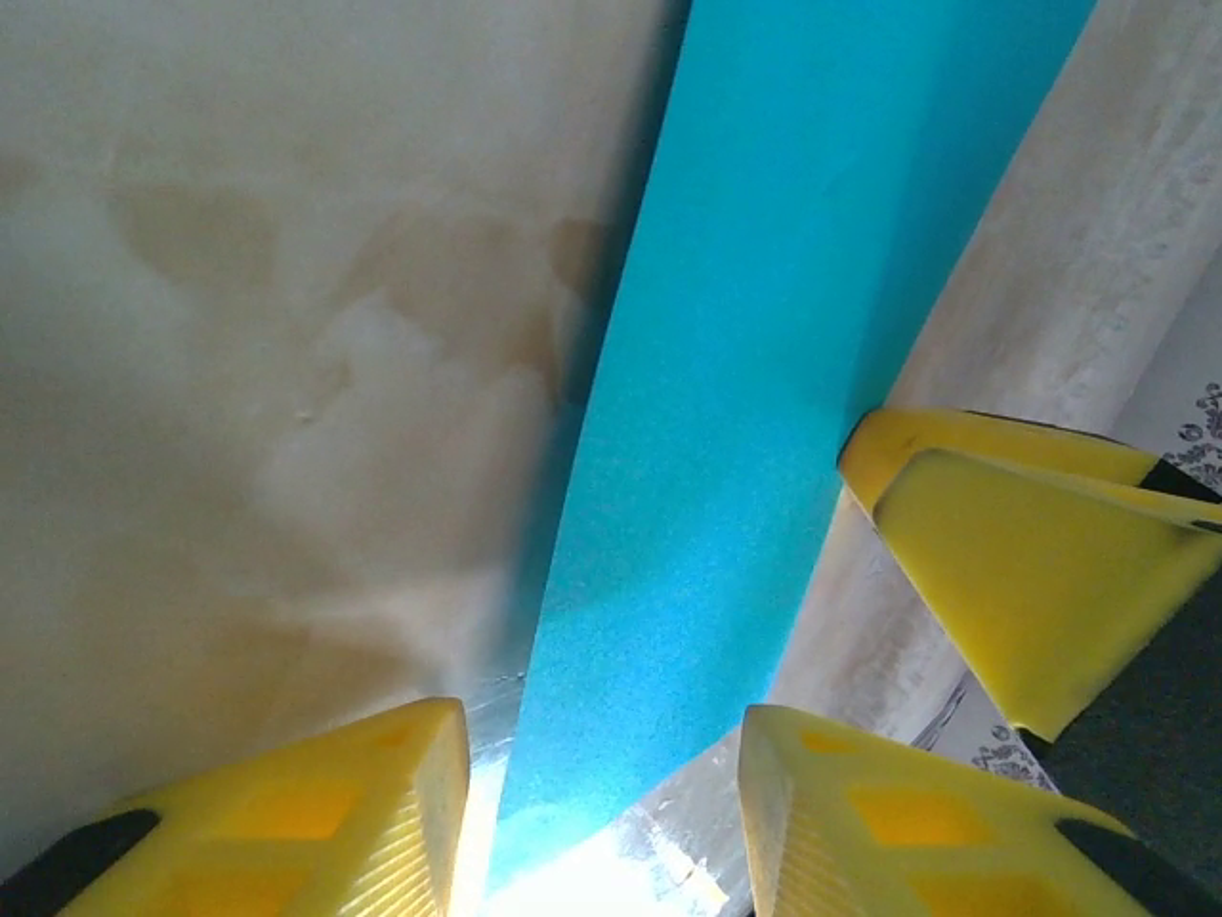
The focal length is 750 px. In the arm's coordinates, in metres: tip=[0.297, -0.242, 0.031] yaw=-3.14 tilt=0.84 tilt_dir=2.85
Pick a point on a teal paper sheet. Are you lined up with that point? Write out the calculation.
Teal paper sheet: at (842, 134)
Where the gripper would land if it went straight down: (521, 668)
Offset right in the image: about 0.058 m
Offset up in the image: about 0.058 m
Image right, in the arm's axes = (cos(yaw), sin(yaw)) = (cos(-3.14), sin(-3.14)) = (-1.000, -0.002)
Image up, in the arm's axes = (-sin(yaw), cos(yaw)) = (0.002, -1.000)
Move = offset right * image right + offset up * image up = 0.058 * (-1.000, -0.002) + 0.058 * (0.002, -1.000) = (-0.058, -0.058) m
Target = tip + move = (0.297, -0.242) + (-0.058, -0.058) = (0.239, -0.300) m
Length of the move = sqrt((-0.058)^2 + (-0.058)^2) = 0.082 m
Lined up (within 0.02 m)? 0.082 >= 0.02, so no
